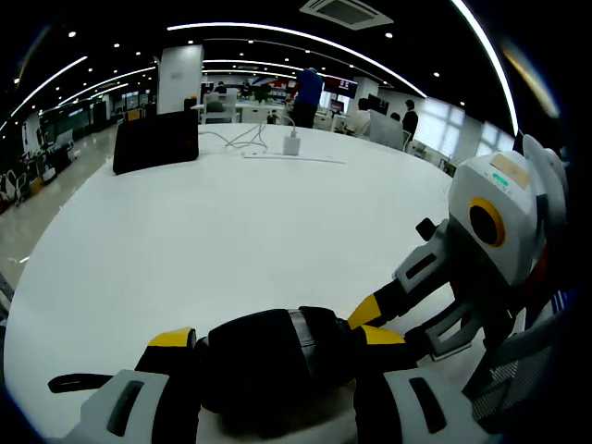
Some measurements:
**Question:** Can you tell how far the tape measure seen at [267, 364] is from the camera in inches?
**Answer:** 2.4

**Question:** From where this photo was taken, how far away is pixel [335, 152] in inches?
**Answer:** 26.5

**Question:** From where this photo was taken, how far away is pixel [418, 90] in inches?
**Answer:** 137.0

